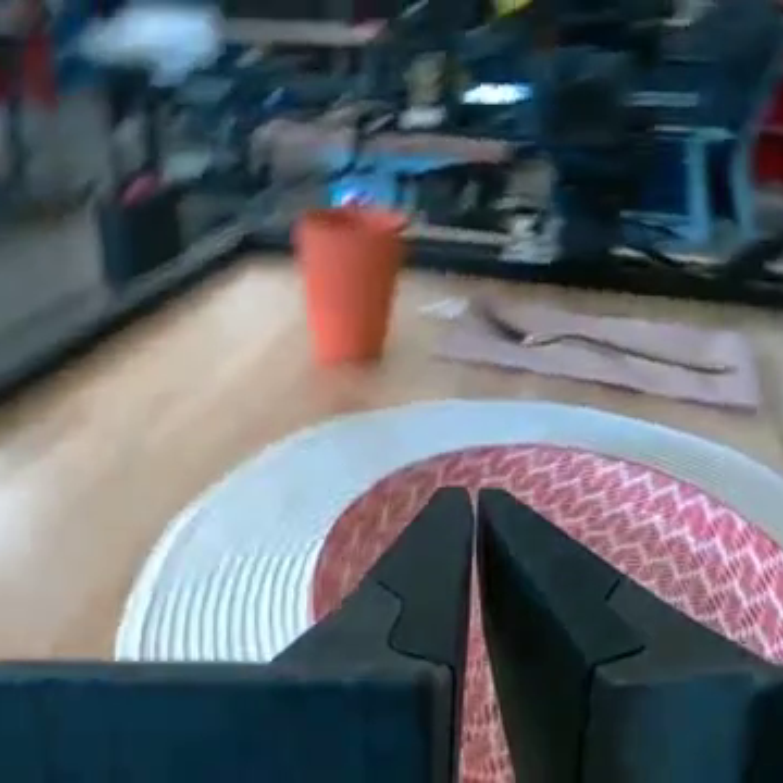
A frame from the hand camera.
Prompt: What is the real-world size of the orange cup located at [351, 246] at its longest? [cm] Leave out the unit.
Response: 12.1

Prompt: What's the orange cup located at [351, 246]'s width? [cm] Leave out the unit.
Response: 6.5

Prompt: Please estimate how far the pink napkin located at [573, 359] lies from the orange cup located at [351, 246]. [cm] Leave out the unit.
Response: 18.9

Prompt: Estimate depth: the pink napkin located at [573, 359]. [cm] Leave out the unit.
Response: 54.0

